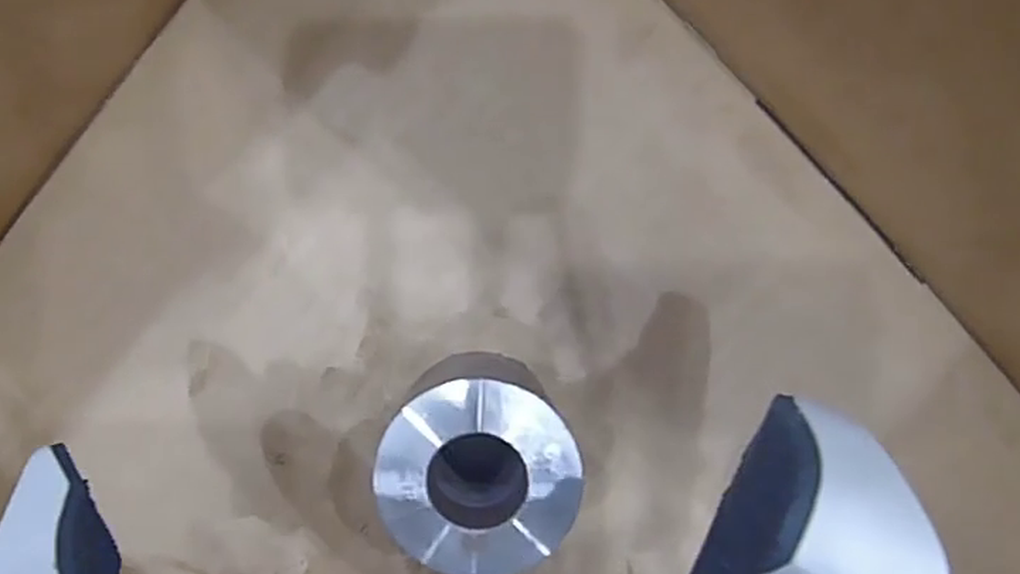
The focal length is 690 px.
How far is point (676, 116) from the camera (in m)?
0.16
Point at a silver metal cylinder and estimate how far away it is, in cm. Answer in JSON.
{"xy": [478, 468], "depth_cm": 13.8}
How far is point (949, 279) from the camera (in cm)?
14.7
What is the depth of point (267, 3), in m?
0.16
